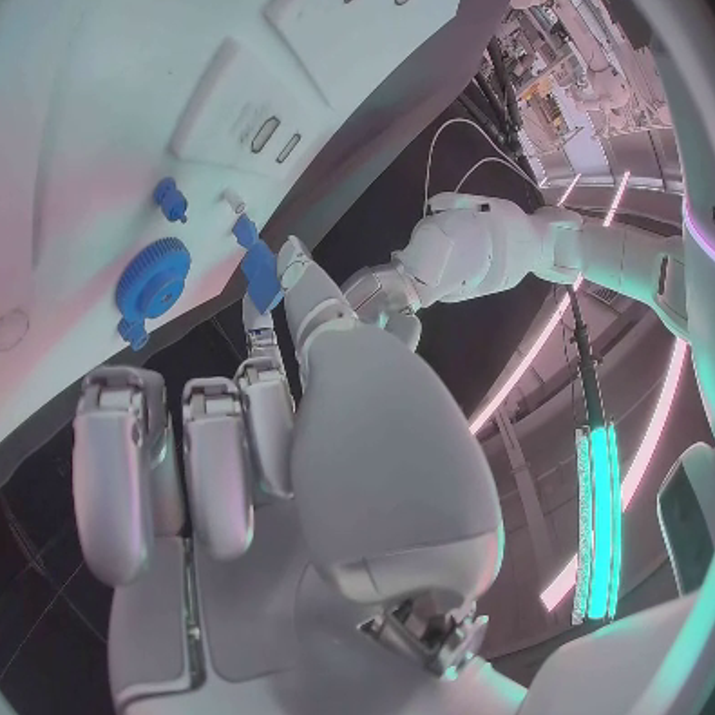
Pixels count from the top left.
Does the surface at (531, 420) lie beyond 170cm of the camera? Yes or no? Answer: Yes
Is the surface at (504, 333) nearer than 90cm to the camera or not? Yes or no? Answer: No
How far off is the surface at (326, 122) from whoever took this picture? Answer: 17cm
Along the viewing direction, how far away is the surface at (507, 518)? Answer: 226cm
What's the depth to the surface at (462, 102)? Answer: 49cm
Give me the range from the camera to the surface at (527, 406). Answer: 283cm
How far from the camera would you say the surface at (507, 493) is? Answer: 237cm
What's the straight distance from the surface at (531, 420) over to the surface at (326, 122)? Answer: 338cm
